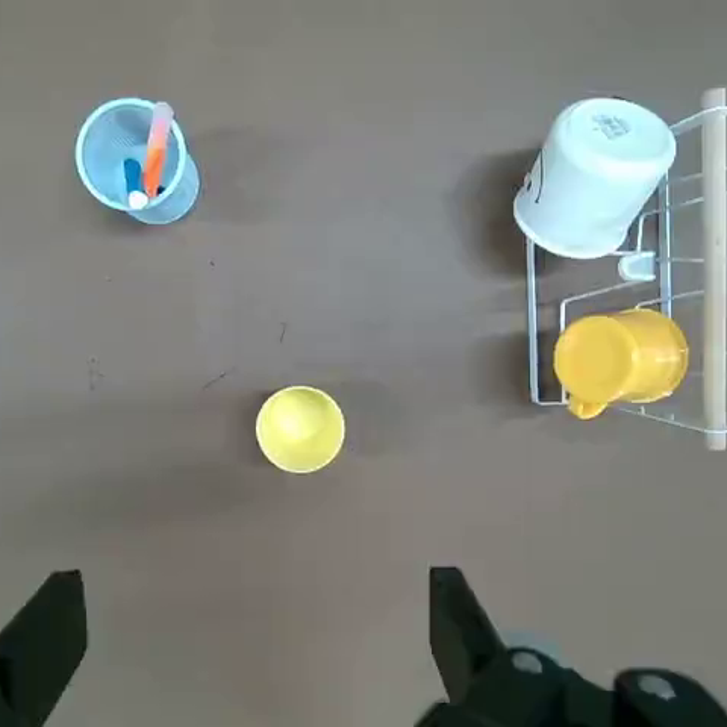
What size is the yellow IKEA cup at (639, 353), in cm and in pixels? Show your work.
Real span ≈ 9.7 cm
Endpoints: (558, 375), (685, 341)
Span in the image = √((685 - 558)² + (375 - 341)²) = 131 px
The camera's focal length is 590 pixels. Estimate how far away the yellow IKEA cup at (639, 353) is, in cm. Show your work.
Distance = focal length × real span / span in the image = 590 × 9.7 / 131 = 43.7 cm
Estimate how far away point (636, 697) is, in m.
0.09
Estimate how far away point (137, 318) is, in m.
0.58
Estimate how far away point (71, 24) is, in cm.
55.7
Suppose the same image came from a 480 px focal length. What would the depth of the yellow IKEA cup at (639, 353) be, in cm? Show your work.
Distance = focal length × real span / span in the image = 480 × 9.7 / 131 = 35.5 cm
